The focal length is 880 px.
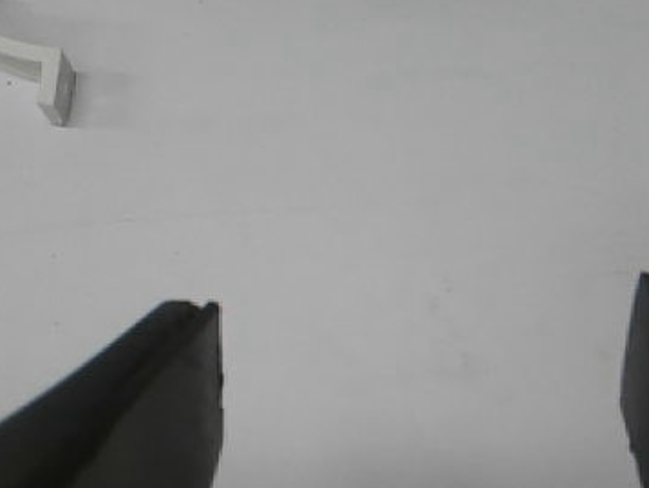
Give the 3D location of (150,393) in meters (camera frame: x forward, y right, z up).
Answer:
(0.099, -0.018, -0.015)

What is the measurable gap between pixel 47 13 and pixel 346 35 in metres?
0.11

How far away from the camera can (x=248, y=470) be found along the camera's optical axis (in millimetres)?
301

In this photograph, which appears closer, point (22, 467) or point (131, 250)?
point (22, 467)

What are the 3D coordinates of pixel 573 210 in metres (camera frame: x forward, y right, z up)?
(0.324, 0.093, 0.012)

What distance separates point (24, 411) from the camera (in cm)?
9.2

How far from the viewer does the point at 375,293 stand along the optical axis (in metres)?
0.31

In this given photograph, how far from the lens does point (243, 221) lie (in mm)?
319

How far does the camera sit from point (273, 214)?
32.0 centimetres

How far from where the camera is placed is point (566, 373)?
0.31 m

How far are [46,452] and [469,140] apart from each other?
0.867ft

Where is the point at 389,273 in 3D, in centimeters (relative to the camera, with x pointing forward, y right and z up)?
(31.6, 2.3, -1.1)

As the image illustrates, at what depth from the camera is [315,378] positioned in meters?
0.31

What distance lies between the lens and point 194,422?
113mm

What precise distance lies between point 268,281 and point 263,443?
0.05 meters

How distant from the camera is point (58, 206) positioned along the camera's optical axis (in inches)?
12.54

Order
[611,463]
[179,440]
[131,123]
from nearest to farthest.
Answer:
[179,440]
[611,463]
[131,123]

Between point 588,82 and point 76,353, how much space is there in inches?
8.25

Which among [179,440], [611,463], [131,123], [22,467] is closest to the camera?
[22,467]

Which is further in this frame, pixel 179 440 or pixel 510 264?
pixel 510 264

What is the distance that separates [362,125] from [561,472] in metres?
0.14

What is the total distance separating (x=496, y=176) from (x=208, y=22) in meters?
0.12
